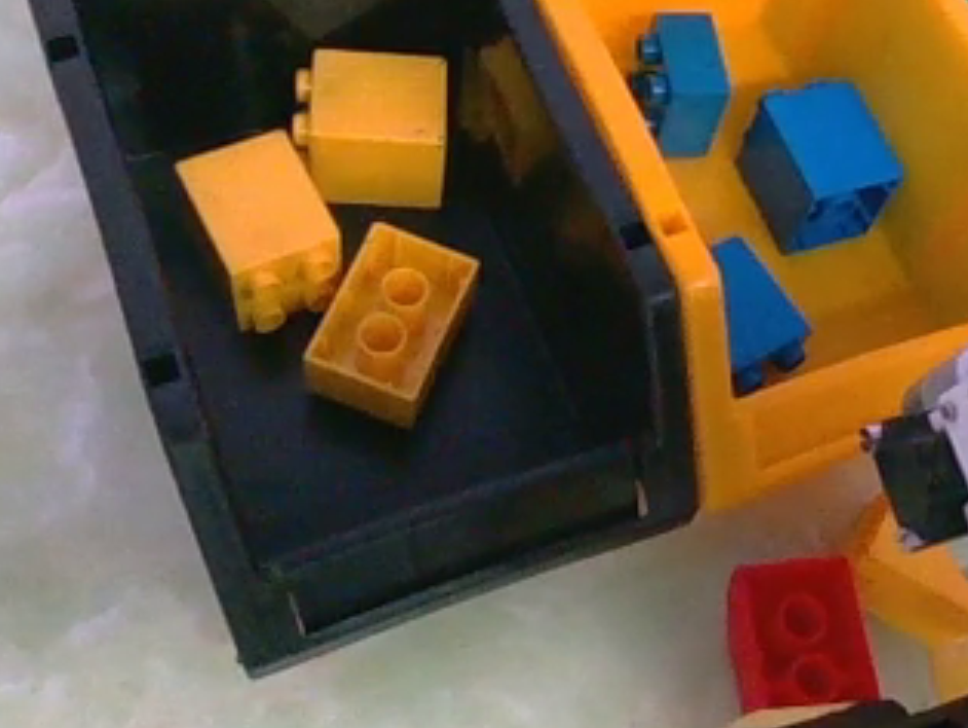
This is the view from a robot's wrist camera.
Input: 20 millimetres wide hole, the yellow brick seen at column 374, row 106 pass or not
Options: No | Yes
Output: No
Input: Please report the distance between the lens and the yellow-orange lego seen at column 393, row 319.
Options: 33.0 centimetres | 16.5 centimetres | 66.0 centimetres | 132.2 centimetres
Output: 33.0 centimetres
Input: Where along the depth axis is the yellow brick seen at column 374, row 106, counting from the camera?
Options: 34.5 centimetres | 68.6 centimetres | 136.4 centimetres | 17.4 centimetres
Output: 34.5 centimetres
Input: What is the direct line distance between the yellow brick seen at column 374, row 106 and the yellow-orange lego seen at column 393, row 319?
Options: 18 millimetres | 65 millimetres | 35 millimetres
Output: 65 millimetres
